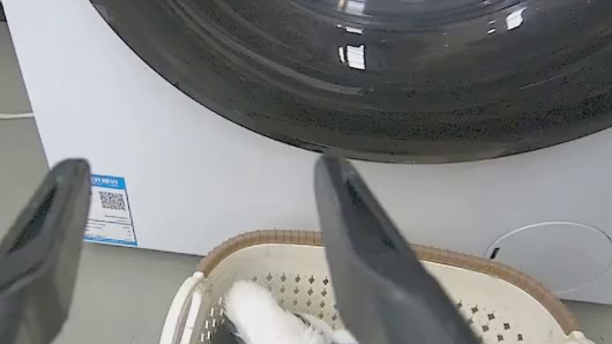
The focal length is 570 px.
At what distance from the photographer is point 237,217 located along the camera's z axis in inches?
22.74

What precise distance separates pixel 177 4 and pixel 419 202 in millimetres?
290

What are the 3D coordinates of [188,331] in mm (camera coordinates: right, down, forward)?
(-93, 127, 444)

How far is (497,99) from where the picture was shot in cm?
41.2

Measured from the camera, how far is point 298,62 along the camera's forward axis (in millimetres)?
413

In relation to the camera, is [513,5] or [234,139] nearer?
[513,5]

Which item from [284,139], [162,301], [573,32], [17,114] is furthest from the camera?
[17,114]

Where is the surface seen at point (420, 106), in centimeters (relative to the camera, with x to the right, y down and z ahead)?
(8.0, -4.7, 42.0)

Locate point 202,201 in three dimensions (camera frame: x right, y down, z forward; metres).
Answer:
(-0.105, 0.030, 0.565)

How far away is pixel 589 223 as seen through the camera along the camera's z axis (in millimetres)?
551

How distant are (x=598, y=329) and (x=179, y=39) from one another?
53.7cm

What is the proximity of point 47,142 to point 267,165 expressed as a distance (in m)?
0.218

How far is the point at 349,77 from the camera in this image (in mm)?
415

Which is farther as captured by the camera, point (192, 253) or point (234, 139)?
point (192, 253)

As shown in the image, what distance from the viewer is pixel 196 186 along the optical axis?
0.552 metres

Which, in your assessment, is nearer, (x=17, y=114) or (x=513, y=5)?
(x=513, y=5)

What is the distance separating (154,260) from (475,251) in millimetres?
350

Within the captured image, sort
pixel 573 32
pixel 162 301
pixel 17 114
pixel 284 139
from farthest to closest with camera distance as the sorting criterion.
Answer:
1. pixel 17 114
2. pixel 162 301
3. pixel 284 139
4. pixel 573 32

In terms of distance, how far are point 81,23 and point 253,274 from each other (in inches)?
10.28

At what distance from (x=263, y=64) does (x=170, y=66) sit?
0.232 ft

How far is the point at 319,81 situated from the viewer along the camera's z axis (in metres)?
0.417

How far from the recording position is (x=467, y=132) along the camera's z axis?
43.0cm

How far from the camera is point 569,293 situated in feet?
2.061
